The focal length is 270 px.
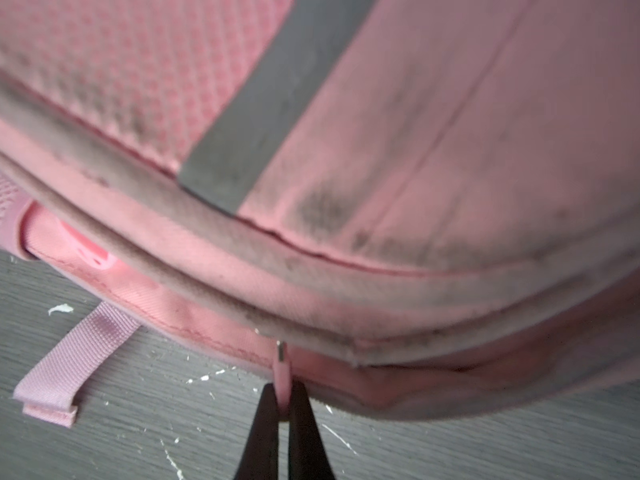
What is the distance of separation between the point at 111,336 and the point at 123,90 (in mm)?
119

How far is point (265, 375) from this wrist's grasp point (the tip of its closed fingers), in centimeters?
0.8

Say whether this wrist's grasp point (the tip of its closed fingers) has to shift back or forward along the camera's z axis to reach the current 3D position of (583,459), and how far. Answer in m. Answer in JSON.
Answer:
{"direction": "forward", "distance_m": 0.034}

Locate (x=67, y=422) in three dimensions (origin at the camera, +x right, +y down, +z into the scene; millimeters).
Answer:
(-140, 95, 131)

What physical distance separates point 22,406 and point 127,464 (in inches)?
2.84

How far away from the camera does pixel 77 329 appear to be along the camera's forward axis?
11.5 centimetres

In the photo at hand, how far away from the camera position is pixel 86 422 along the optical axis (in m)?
0.135

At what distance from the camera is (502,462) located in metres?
0.128

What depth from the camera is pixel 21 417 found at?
0.136 metres

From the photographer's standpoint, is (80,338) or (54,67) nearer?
(54,67)

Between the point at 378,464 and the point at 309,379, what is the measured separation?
72mm

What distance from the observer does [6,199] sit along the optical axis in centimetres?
8.8

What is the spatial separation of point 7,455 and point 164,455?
4.25 inches

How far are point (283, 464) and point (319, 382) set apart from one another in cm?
7.4

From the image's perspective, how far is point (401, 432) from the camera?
128mm

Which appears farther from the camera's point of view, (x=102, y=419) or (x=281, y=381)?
(x=102, y=419)

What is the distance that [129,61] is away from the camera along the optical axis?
46 millimetres

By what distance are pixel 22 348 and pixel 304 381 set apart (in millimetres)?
169

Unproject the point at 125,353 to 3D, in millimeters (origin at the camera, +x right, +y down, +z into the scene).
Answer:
(-103, 56, 130)

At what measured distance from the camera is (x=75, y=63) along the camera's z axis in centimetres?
4.5

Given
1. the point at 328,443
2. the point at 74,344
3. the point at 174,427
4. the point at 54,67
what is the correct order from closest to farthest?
the point at 54,67, the point at 328,443, the point at 74,344, the point at 174,427

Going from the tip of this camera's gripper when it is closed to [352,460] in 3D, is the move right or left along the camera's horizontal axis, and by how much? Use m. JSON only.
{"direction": "right", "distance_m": 0.028}

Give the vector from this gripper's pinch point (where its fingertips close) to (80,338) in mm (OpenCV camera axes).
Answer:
(-100, -7, 20)

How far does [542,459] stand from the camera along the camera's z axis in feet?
0.418

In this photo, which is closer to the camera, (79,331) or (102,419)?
(79,331)

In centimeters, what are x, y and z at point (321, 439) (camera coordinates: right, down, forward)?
(0.0, 4.6, 6.7)

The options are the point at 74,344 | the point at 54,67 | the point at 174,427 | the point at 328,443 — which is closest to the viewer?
the point at 54,67
